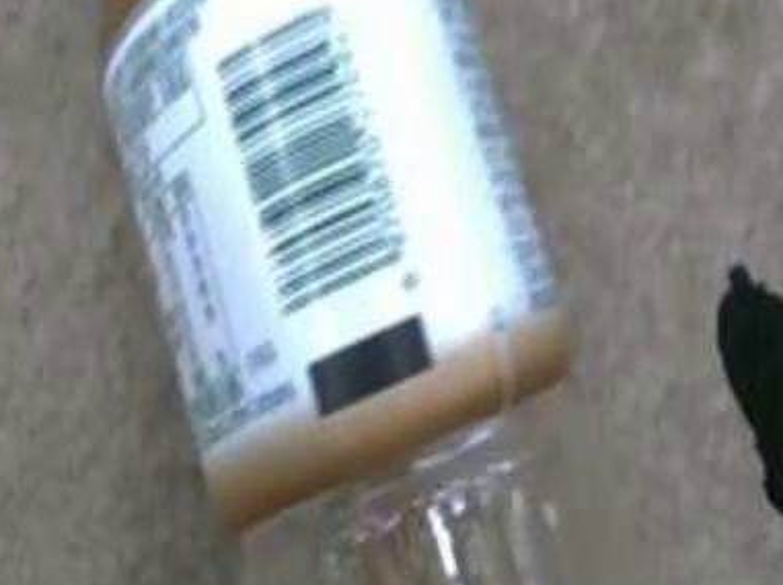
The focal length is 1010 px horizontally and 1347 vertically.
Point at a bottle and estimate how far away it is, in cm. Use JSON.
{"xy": [366, 331], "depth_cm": 11.7}
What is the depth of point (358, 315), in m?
0.117
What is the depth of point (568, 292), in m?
0.173
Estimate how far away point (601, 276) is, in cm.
17.3
